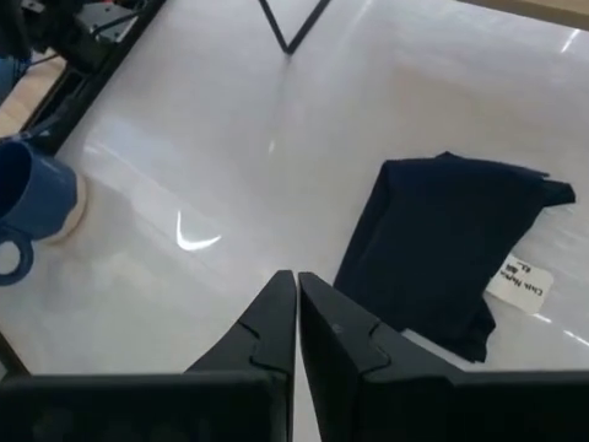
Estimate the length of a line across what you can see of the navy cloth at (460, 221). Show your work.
Physical size ≈ 14.6 cm
Edges: (415, 331), (487, 160)
Size in pixels = sqrt((487 - 415)^2 + (331 - 160)^2) = 186 px
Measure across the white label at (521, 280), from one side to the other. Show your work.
Physical size ≈ 3.4 cm
Edges: (510, 304), (529, 265)
Size in pixels = sqrt((529 - 510)^2 + (304 - 265)^2) = 43 px
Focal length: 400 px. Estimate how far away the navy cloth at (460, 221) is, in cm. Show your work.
Depth = focal length * physical size / size in pixels = 400 * 14.6 / 186 = 31.4 cm
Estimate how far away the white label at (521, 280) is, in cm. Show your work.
Depth = focal length * physical size / size in pixels = 400 * 3.4 / 43 = 31.6 cm
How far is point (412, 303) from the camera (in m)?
0.306
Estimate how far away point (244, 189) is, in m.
0.435
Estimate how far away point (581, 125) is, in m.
0.332
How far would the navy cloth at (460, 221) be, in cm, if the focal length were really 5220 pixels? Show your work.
Depth = focal length * physical size / size in pixels = 5220 * 14.6 / 186 = 409.7 cm
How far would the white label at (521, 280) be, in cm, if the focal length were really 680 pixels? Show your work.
Depth = focal length * physical size / size in pixels = 680 * 3.4 / 43 = 53.8 cm
